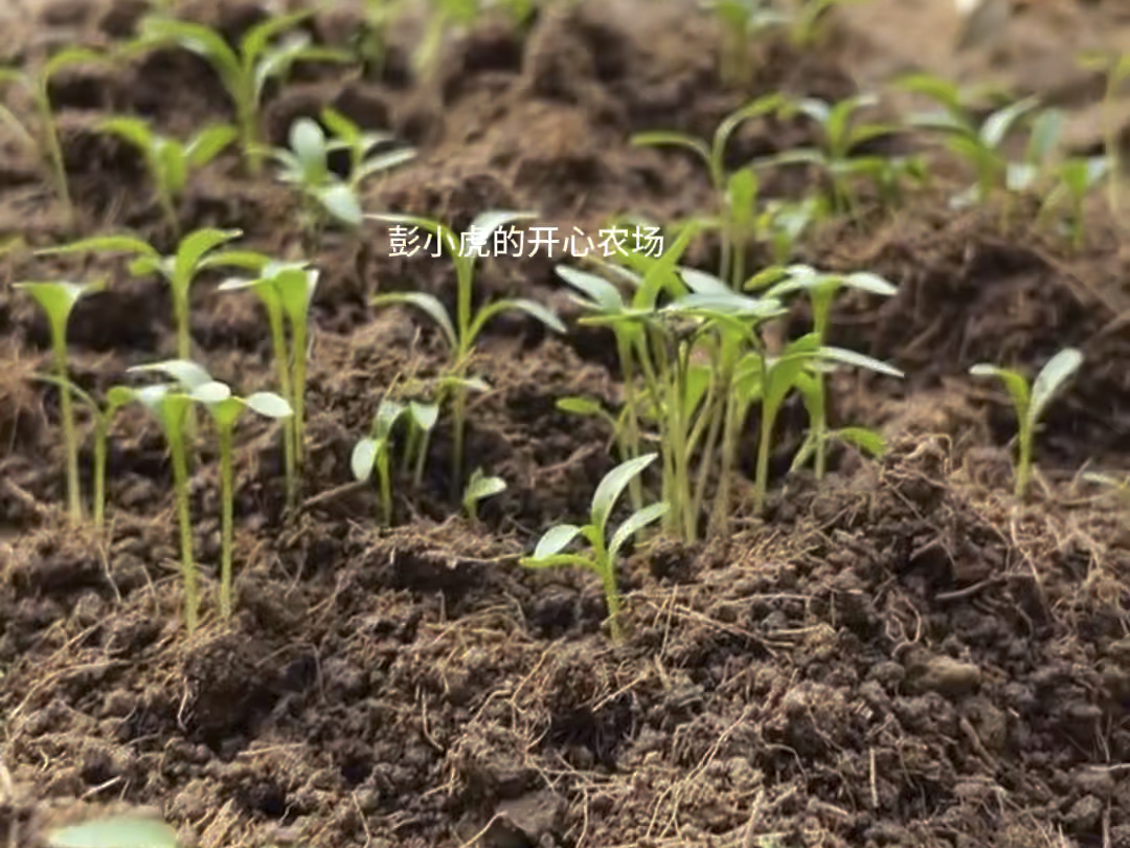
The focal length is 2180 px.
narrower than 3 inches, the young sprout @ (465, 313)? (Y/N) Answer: Y
